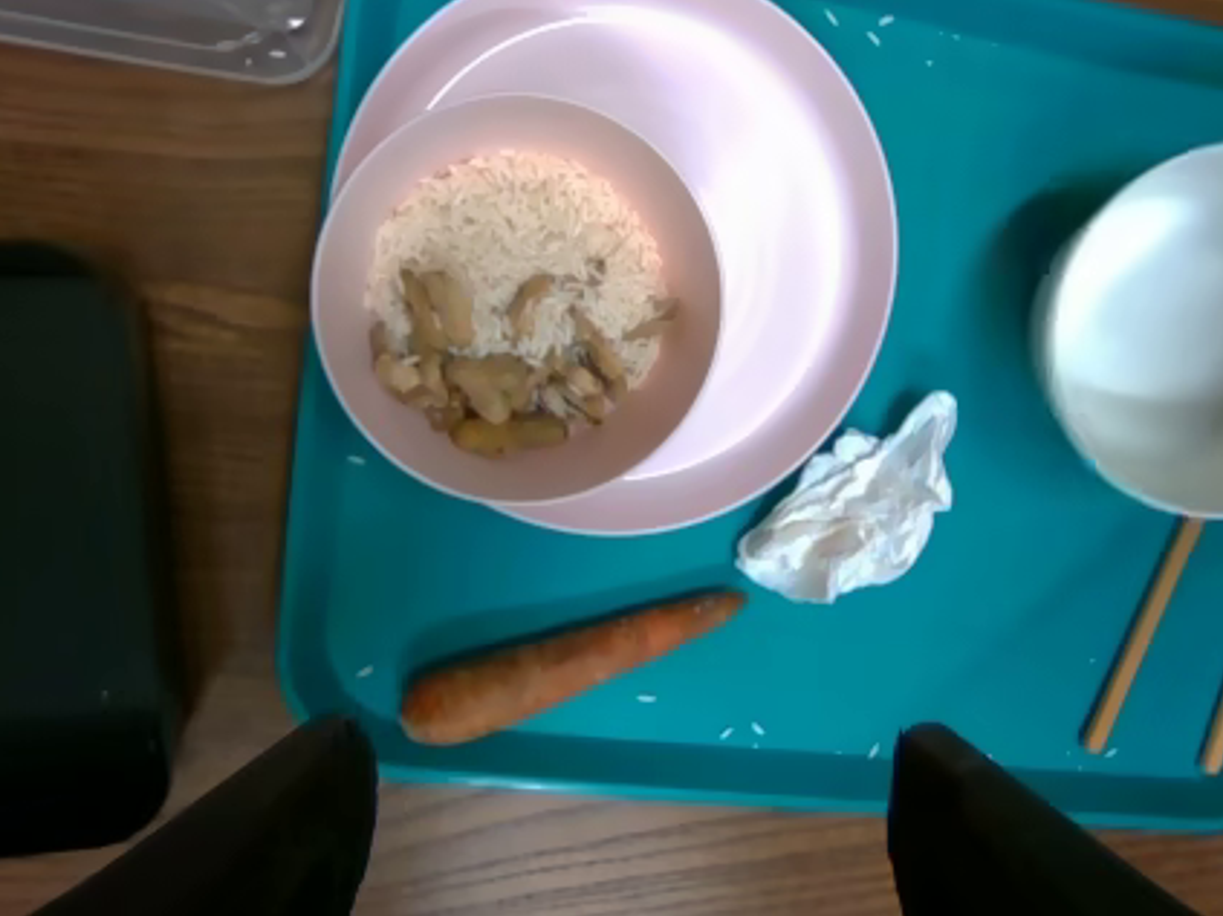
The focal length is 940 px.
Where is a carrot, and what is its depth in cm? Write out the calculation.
Pixel: (490, 689)
Endpoints: (404, 720), (738, 609)
Apparent size = sqrt((738 - 404)**2 + (720 - 609)**2) = 352 px
Actual size ~ 12.3 cm
Depth = focal length * actual size / apparent size = 940 * 12.3 / 352 = 32.8 cm
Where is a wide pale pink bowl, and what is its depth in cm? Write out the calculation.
Pixel: (501, 122)
Endpoints: (313, 299), (721, 299)
Apparent size = 721 - 313 = 408 px
Actual size ~ 12.1 cm
Depth = focal length * actual size / apparent size = 940 * 12.1 / 408 = 27.9 cm
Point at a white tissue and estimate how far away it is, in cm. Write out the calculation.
Pixel: (842, 536)
Endpoints: (787, 596), (956, 405)
Apparent size = sqrt((956 - 787)**2 + (596 - 405)**2) = 255 px
Actual size ~ 9.0 cm
Depth = focal length * actual size / apparent size = 940 * 9.0 / 255 = 33.2 cm
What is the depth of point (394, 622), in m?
0.33
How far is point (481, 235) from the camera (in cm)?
29.4
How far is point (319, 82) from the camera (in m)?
0.30
